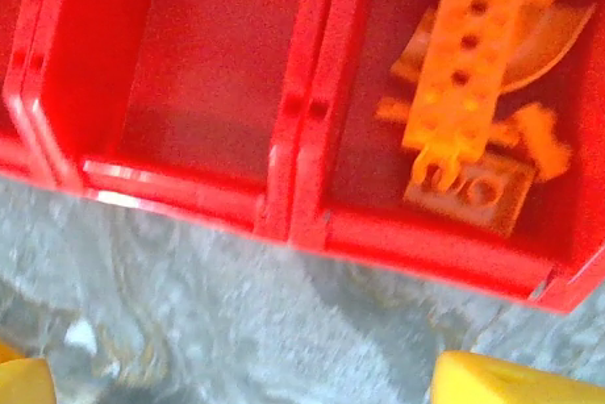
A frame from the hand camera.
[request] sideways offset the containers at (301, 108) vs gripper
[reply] 0.024 m to the right
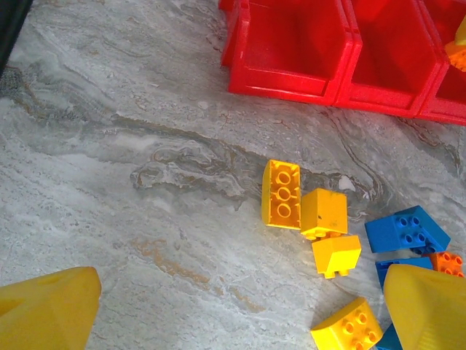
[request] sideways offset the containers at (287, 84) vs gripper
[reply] 0.049 m to the right
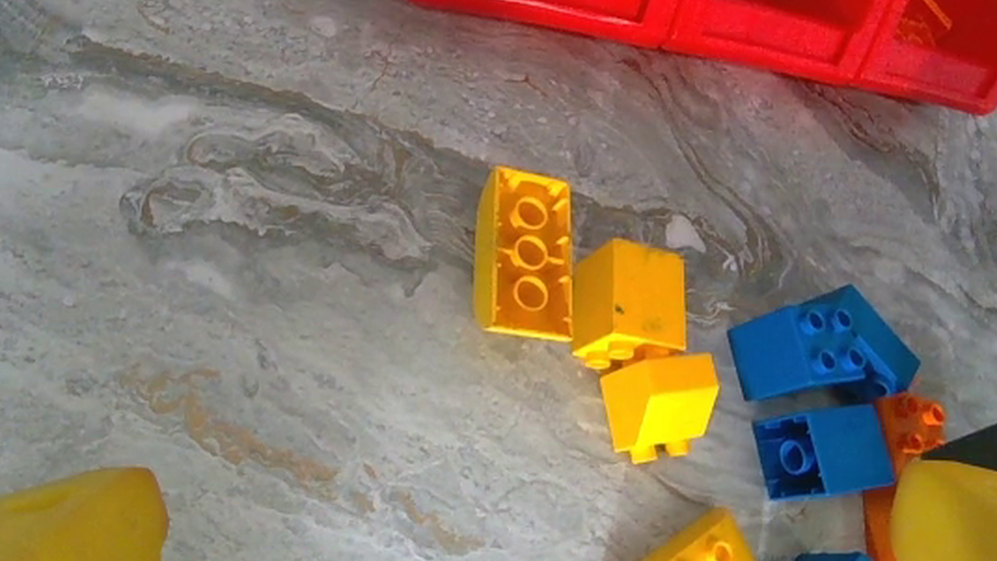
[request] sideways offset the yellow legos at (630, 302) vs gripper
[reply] 0.039 m to the right
